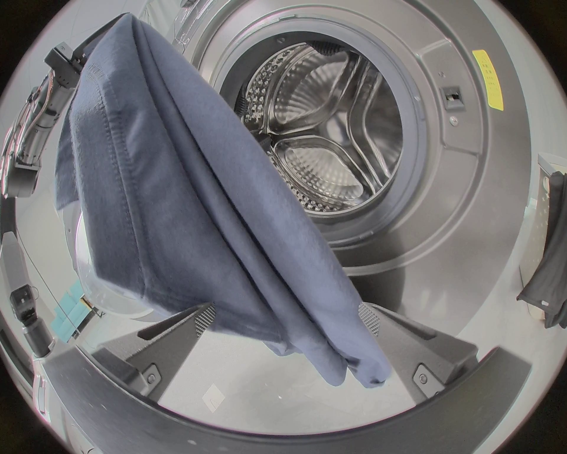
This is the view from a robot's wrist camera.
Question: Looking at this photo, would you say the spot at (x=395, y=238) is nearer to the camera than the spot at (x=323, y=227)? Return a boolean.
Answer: true

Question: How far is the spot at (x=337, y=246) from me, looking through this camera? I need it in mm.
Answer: 233 millimetres

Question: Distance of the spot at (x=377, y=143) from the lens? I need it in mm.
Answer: 335 millimetres

